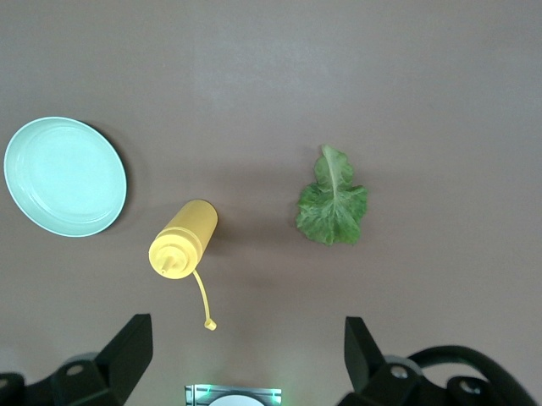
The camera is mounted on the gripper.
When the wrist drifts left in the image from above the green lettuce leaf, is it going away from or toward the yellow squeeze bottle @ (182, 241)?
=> toward
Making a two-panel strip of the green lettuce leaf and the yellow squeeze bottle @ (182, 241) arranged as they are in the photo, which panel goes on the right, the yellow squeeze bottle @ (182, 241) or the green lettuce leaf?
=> the green lettuce leaf
